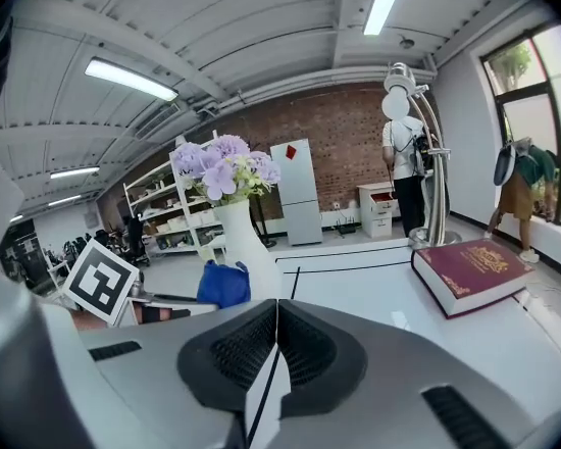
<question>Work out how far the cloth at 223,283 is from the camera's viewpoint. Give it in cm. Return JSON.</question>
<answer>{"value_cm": 20.8}</answer>
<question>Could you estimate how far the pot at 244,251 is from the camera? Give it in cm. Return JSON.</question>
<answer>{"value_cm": 24.2}</answer>
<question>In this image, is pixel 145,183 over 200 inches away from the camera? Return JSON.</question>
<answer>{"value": false}</answer>
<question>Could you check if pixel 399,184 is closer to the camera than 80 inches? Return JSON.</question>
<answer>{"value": true}</answer>
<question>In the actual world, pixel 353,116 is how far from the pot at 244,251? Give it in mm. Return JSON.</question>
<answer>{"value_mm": 2879}</answer>
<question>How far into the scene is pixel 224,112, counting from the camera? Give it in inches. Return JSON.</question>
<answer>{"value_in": 90.9}</answer>
